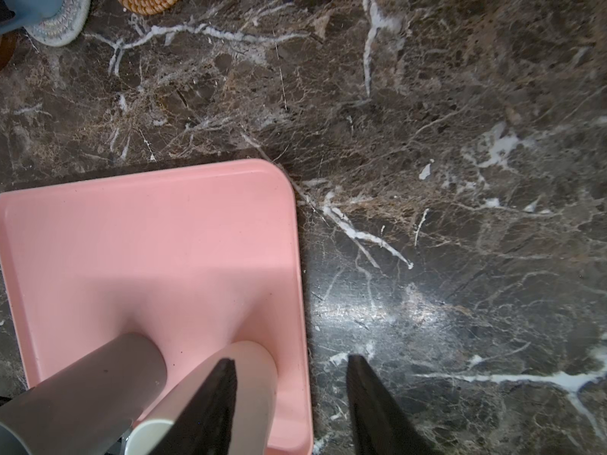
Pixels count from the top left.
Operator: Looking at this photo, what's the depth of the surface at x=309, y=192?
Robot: 8.4 inches
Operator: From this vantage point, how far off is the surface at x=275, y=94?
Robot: 8.2 inches
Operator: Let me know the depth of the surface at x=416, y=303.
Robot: 8.1 inches
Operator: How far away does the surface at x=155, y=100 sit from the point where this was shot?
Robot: 9.2 inches
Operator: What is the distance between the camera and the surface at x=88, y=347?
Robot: 11.7 inches
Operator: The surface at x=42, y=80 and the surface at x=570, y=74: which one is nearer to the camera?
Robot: The surface at x=570, y=74
